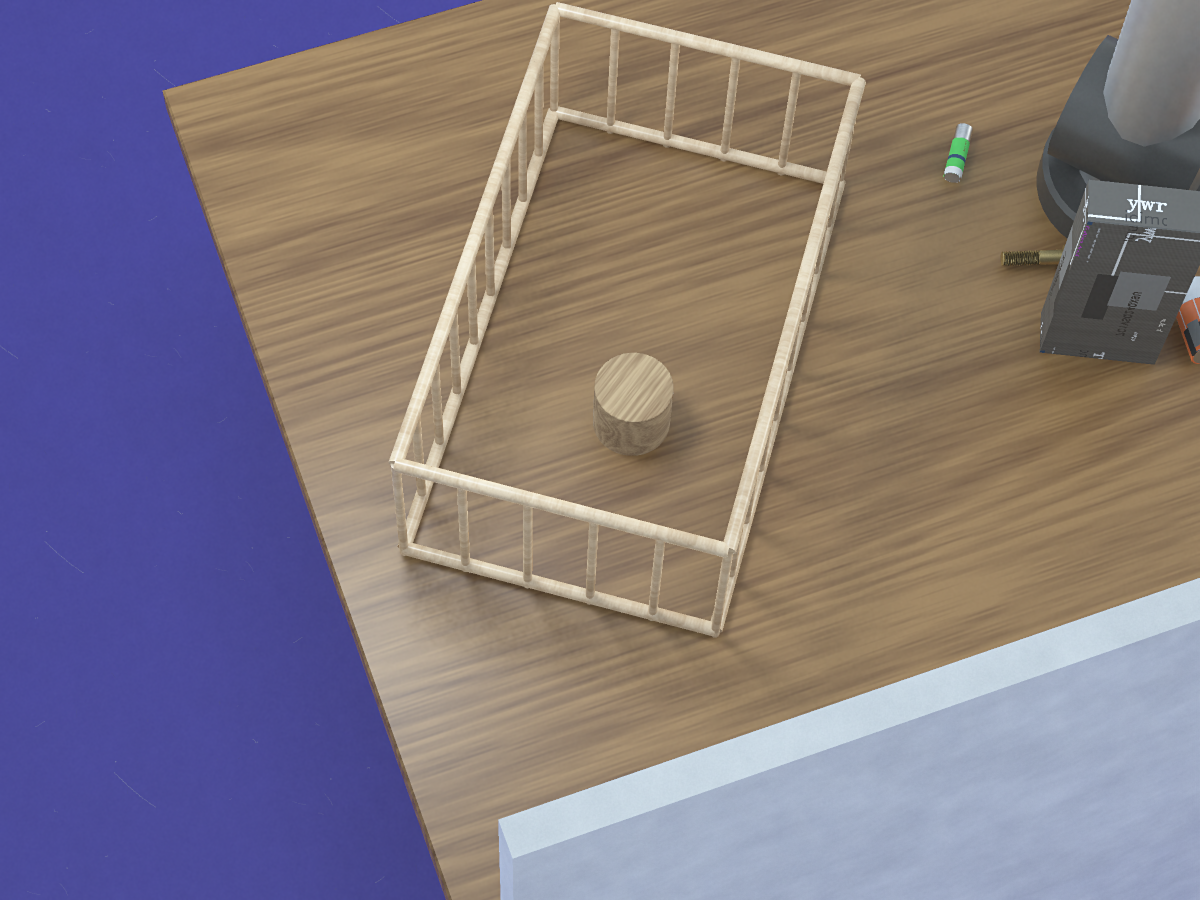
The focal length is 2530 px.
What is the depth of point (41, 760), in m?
2.543
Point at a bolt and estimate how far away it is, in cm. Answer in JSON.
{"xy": [1031, 257], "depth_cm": 200.9}
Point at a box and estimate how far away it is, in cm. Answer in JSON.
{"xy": [1122, 272], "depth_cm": 186.8}
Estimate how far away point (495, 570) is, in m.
1.874
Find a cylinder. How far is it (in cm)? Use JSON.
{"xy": [632, 404], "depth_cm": 189.0}
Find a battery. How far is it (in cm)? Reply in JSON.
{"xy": [958, 153], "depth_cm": 205.1}
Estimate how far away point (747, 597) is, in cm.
188.2
